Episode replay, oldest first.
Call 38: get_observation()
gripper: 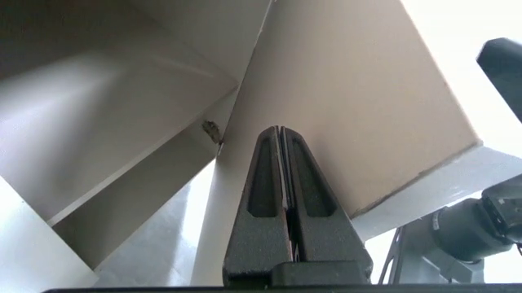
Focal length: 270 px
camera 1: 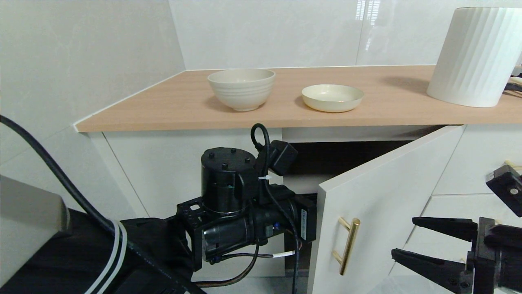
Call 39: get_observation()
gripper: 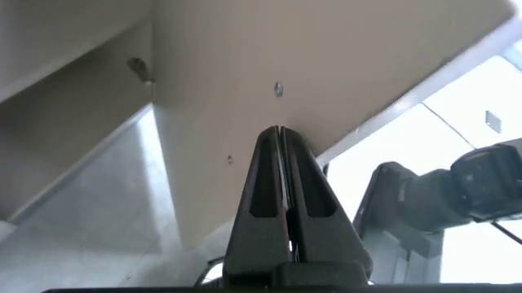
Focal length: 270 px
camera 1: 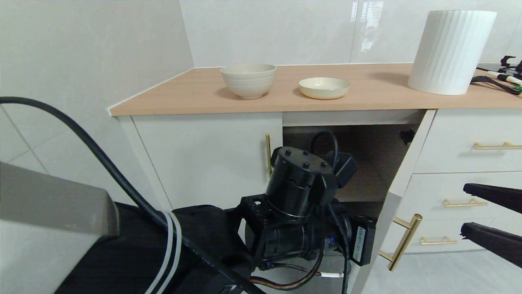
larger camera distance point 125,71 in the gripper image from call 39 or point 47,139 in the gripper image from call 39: point 125,71 in the gripper image from call 39
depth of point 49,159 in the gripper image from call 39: 53.3 centimetres
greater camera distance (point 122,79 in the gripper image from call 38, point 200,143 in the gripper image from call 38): point 200,143 in the gripper image from call 38
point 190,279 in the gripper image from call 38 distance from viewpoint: 66.4 centimetres
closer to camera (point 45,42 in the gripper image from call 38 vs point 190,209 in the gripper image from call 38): point 45,42 in the gripper image from call 38
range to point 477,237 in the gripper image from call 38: 37.0 centimetres
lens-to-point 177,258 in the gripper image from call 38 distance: 67.2 centimetres
